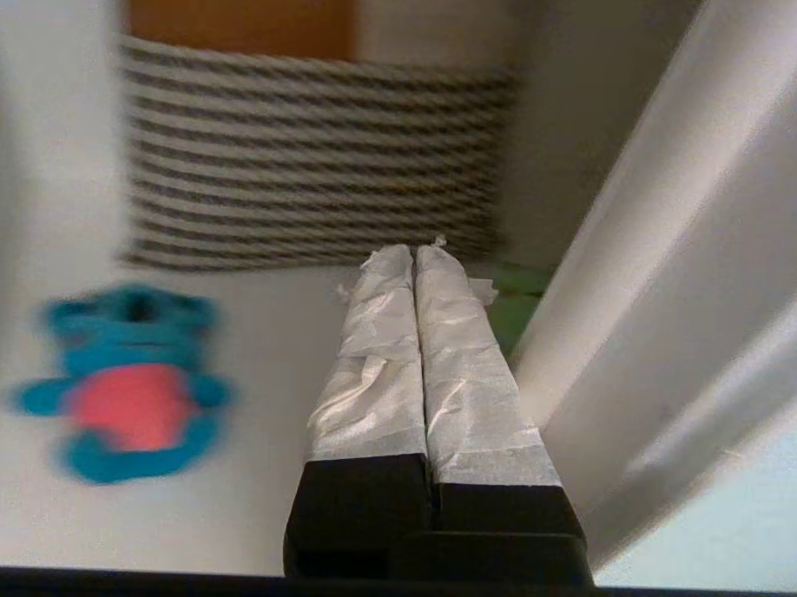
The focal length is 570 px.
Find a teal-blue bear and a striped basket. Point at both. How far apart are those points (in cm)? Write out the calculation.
Teal-blue bear: at (131, 384), depth: about 43.8 cm
Striped basket: at (319, 158), depth: about 57.1 cm
Offset across the image: about 24.9 cm
Depth offset = 57.1 - 43.8 = 13.3 cm
Distance = sqrt(offset across the image^2 + depth offset^2) = sqrt(24.9^2 + 13.3^2) = 28.2 cm
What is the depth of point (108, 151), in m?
0.63
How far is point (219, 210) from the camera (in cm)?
57.9
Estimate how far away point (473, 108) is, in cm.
59.3
